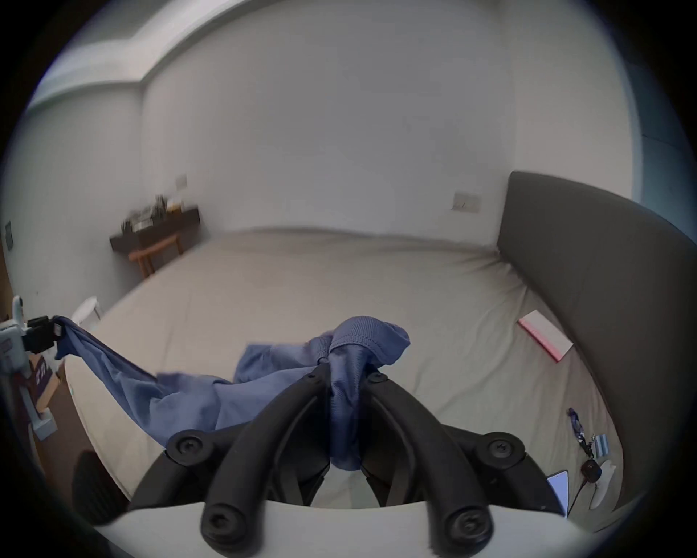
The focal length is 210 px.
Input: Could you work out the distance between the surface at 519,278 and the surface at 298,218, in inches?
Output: around 52.9 in
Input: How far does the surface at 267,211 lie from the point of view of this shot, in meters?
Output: around 1.322 m
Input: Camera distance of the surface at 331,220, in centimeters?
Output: around 127.8 cm
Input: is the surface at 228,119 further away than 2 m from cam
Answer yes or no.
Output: no
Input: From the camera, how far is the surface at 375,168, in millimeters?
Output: around 1067 mm
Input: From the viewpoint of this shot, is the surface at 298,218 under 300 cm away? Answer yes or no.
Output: yes
